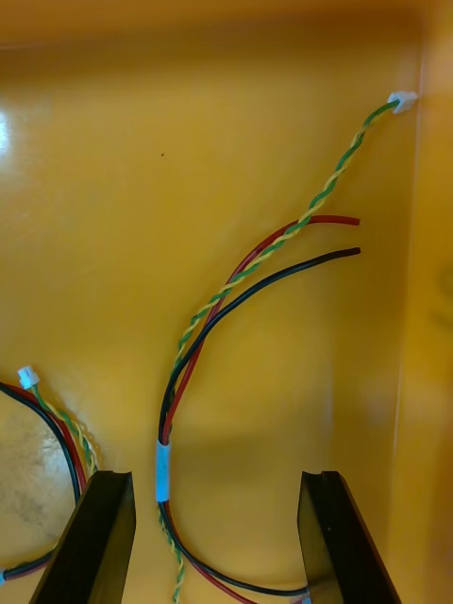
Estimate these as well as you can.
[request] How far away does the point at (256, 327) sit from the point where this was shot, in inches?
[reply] 4 inches.
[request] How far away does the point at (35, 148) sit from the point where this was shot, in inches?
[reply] 4 inches.
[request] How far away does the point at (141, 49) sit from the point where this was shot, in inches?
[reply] 3 inches.
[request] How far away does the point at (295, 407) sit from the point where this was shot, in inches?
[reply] 5 inches.
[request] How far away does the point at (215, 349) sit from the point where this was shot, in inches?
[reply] 4 inches.
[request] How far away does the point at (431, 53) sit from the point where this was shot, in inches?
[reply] 4 inches.
